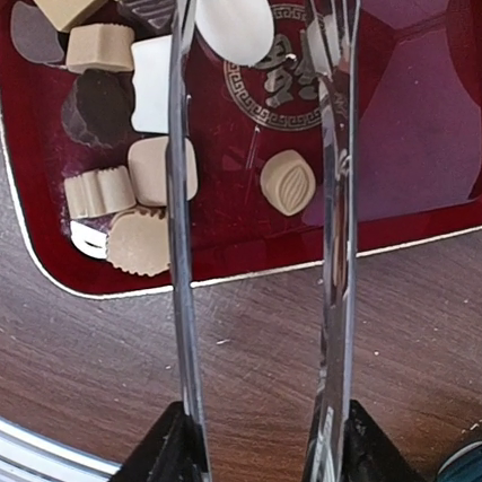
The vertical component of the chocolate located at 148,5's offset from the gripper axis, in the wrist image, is four inches up.
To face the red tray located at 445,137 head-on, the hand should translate four inches to the right and two inches up.
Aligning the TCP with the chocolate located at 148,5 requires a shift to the left.
